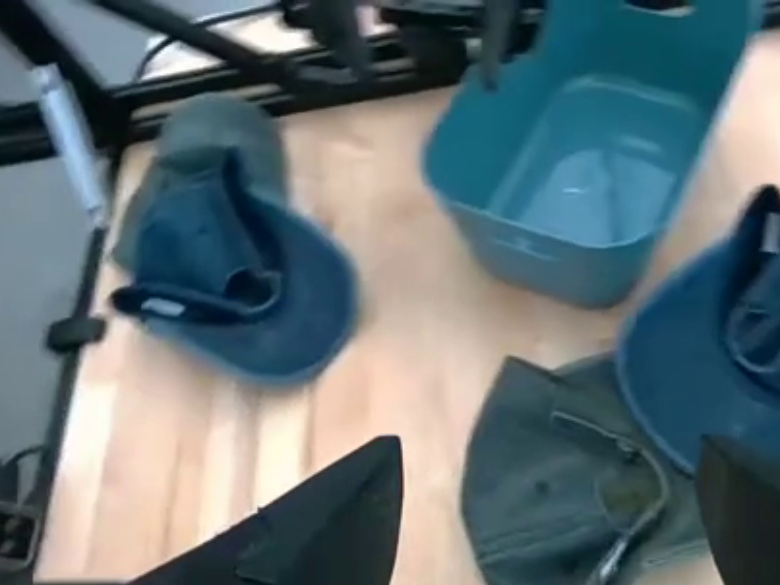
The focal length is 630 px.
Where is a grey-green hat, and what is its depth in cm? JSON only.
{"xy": [579, 504], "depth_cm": 43.6}
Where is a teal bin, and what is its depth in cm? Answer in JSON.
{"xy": [562, 153], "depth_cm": 59.1}
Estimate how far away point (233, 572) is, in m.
0.061
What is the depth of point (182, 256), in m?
0.547
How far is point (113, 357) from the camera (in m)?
0.579
